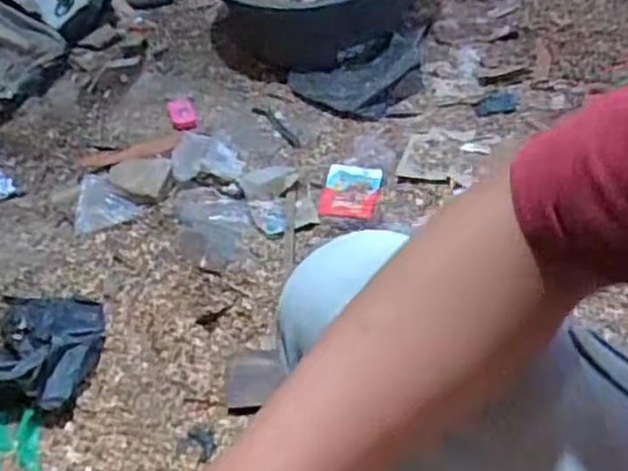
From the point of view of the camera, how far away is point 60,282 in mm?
1183

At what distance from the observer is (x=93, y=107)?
5.319ft

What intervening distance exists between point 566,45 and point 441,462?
141.3 centimetres

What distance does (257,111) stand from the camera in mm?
1504

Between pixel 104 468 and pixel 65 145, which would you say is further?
pixel 65 145

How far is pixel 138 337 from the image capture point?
105.7cm

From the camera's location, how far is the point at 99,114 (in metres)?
1.595

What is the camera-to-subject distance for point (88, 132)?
1548 millimetres

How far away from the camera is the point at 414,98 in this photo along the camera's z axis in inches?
58.30

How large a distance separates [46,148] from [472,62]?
3.169ft

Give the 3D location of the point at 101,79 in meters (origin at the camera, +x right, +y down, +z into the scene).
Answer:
(-0.513, -0.381, 1.678)

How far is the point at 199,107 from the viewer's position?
1516 mm

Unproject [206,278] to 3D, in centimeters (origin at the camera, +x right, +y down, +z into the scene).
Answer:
(-17.0, 6.5, 112.0)

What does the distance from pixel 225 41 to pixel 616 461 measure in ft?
5.024

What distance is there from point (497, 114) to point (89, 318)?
2.854 feet

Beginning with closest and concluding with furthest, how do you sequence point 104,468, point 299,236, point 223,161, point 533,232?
point 533,232
point 104,468
point 299,236
point 223,161

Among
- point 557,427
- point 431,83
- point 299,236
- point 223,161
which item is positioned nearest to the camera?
point 557,427

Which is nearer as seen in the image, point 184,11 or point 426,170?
point 426,170

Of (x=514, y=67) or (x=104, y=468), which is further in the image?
(x=514, y=67)

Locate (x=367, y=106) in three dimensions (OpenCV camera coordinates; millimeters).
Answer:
(114, -278, 1475)

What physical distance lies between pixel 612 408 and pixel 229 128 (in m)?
1.162

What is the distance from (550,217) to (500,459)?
14.8cm

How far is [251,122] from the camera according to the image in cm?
148.2
